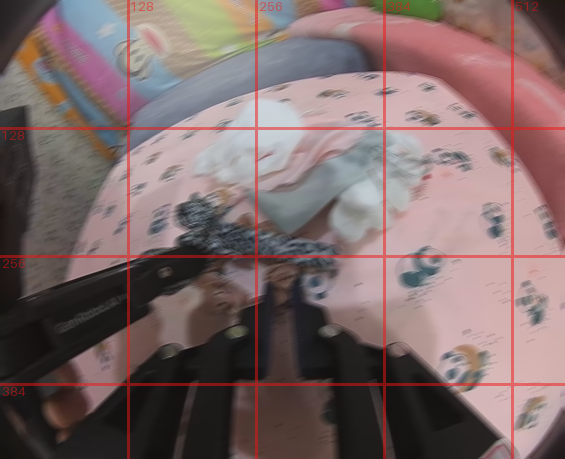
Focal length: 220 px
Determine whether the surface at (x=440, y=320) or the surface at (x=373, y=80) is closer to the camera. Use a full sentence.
Between the surface at (x=440, y=320) and the surface at (x=373, y=80), the one more in the foreground is the surface at (x=440, y=320).
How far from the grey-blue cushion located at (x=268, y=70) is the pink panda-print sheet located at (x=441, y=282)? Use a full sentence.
The pink panda-print sheet located at (x=441, y=282) and the grey-blue cushion located at (x=268, y=70) are 53.5 cm apart.
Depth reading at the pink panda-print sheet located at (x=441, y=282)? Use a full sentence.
The picture puts the pink panda-print sheet located at (x=441, y=282) at a depth of 10.3 cm.
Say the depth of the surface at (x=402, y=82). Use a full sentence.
Relative to the camera, the surface at (x=402, y=82) sits at a depth of 21.9 cm.
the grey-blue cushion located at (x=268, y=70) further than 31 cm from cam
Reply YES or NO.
YES.
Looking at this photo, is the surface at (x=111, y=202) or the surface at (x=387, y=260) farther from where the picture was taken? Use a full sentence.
Comparing how far the surface at (x=111, y=202) and the surface at (x=387, y=260) are from the camera, the farther is the surface at (x=111, y=202).
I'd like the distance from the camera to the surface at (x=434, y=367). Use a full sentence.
Measured from the camera, the surface at (x=434, y=367) is 8.2 cm away.
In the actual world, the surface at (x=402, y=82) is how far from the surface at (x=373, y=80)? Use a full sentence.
The surface at (x=373, y=80) lies at a distance from the surface at (x=402, y=82) of about 4.5 cm.
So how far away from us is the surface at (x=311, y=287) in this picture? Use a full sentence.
In camera coordinates, the surface at (x=311, y=287) has a depth of 12.6 cm.
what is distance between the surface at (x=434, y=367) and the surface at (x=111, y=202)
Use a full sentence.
The Euclidean distance from the surface at (x=434, y=367) to the surface at (x=111, y=202) measures 43.8 cm.
